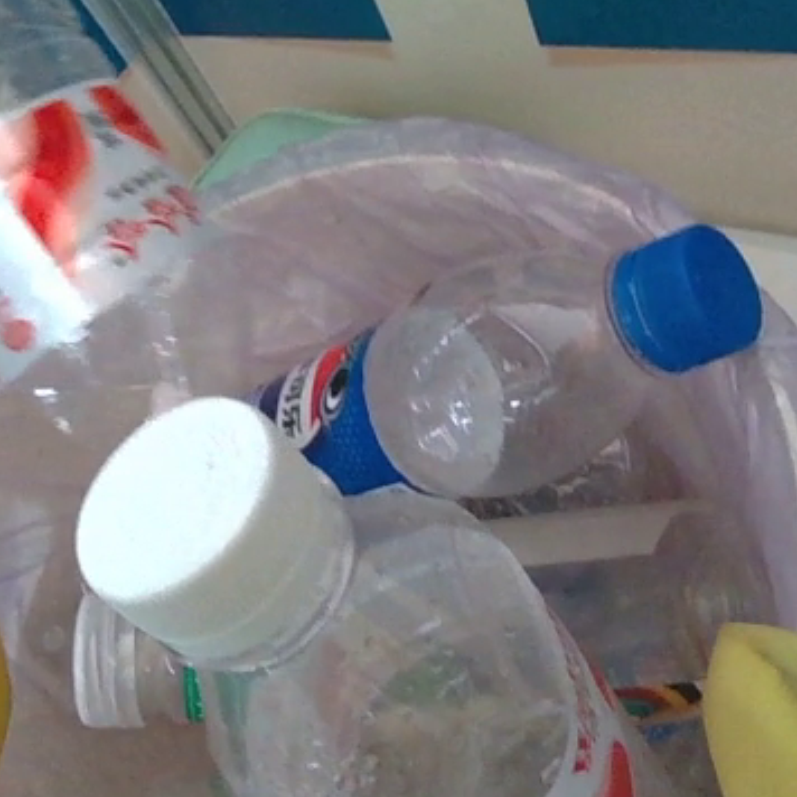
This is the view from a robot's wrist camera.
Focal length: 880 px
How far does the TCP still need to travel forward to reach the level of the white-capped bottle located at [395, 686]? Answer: Around 2.4 cm forward.
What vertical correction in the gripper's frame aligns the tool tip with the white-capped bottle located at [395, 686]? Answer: Move the gripper 2.9 cm down.
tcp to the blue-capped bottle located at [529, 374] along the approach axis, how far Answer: It's 12.1 cm.
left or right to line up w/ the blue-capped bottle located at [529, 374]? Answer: Hmm, right.
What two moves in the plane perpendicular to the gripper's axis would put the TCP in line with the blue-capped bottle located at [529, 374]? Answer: It's 4.3 cm right and 3.0 cm down.
